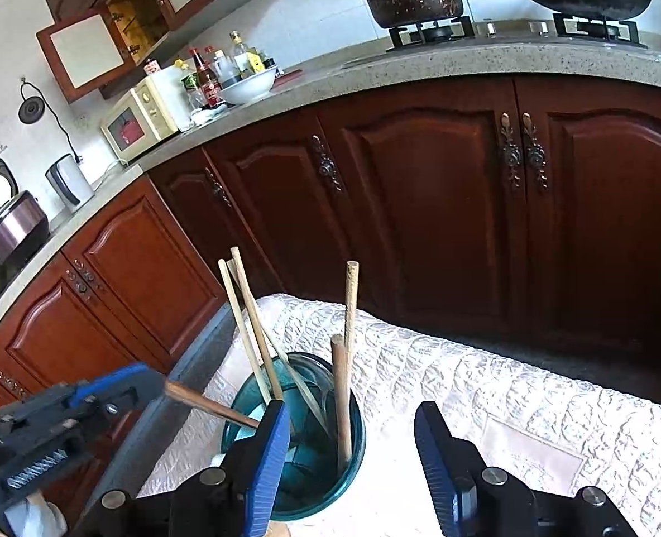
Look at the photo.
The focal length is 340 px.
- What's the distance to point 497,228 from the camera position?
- ~654 mm.
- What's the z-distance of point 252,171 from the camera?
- ~891 mm.
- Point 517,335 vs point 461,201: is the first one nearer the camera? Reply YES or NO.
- NO.
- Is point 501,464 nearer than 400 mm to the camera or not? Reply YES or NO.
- YES.
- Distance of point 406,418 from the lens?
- ~308 mm.
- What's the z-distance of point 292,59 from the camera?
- ~1167 mm.
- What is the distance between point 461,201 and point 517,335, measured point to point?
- ~415 mm.
